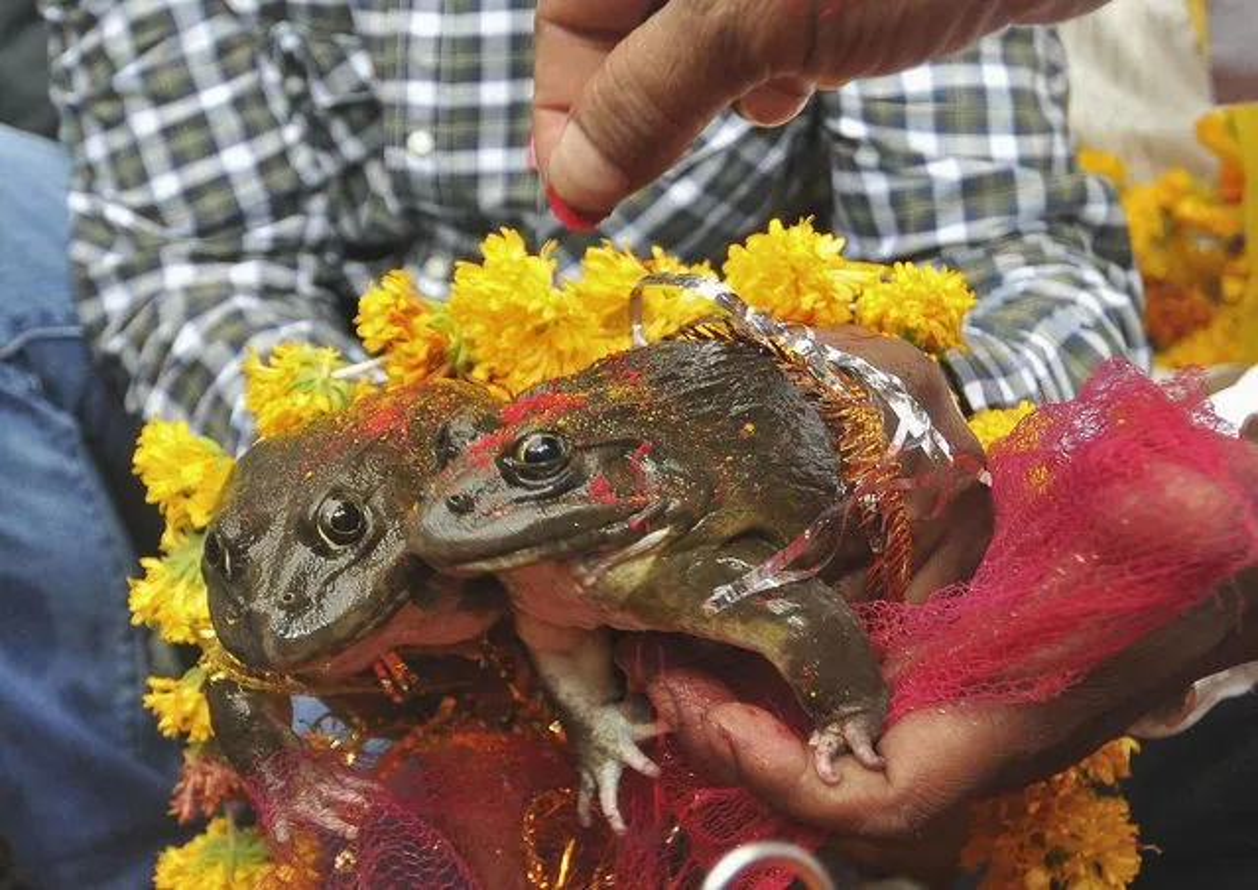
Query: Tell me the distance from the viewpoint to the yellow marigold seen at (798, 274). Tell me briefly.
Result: 0.522 m.
